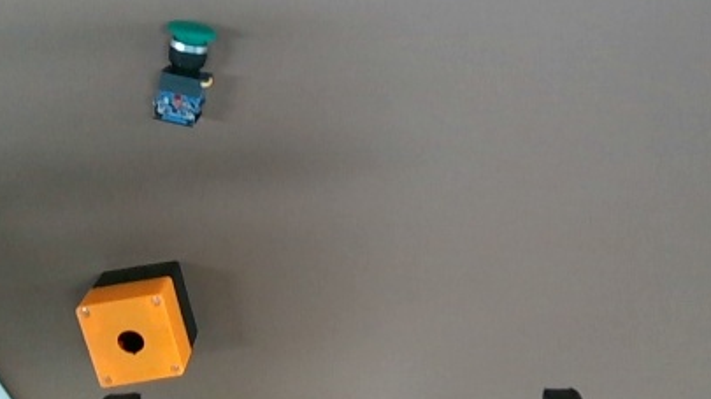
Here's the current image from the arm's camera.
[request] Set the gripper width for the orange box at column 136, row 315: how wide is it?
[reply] 8.8 cm
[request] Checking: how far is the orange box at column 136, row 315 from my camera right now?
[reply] 55.4 cm
